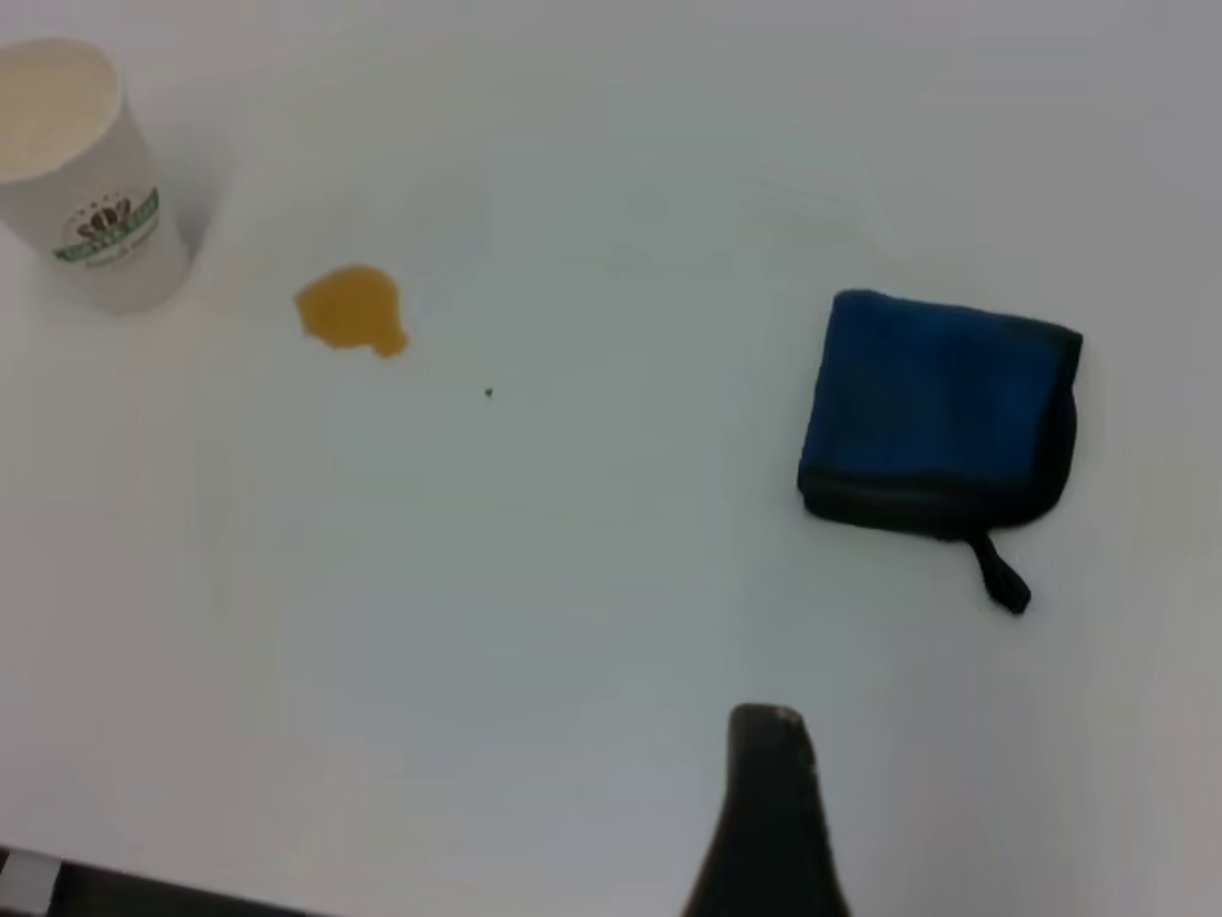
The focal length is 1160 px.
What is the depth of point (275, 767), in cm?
49.1
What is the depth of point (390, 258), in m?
0.610
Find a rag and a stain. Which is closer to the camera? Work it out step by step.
Rag: pixel (936, 417), depth ≈ 52.0 cm
Stain: pixel (354, 310), depth ≈ 59.6 cm
Comparison: 52.0 < 59.6
Closer: rag
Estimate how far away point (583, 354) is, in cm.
57.4
